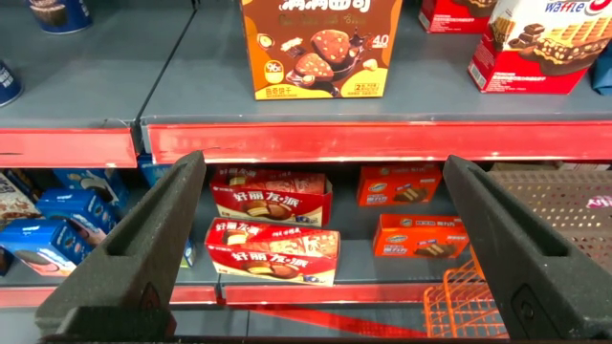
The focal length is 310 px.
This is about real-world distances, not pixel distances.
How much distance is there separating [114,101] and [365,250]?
504mm

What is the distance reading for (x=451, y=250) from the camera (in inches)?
24.12

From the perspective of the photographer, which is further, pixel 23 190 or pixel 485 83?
pixel 23 190

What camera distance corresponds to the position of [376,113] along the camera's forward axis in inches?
11.83

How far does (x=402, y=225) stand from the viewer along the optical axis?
1.855 ft

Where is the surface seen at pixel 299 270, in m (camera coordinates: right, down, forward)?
(-0.005, 0.170, 0.536)

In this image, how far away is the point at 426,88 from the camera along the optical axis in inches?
12.96

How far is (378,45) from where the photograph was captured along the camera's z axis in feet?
0.900

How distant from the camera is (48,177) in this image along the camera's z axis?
606 millimetres

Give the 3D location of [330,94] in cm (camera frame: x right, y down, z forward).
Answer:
(2.7, -7.8, 30.8)

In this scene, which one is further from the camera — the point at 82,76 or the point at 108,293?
the point at 82,76

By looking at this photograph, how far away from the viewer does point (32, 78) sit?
34.2 cm

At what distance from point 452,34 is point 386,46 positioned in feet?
0.658

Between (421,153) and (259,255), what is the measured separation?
0.320 meters

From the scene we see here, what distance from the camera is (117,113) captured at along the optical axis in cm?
30.0

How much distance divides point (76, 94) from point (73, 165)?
0.079 metres

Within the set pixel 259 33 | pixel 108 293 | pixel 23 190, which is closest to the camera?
pixel 108 293

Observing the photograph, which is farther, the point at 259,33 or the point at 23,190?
the point at 23,190

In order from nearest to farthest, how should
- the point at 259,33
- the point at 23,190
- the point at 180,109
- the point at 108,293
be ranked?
the point at 108,293
the point at 259,33
the point at 180,109
the point at 23,190

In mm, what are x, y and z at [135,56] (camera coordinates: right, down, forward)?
(-204, -142, 375)

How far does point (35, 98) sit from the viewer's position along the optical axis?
31.7cm

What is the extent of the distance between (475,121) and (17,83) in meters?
0.471

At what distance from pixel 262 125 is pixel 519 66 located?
0.259 metres
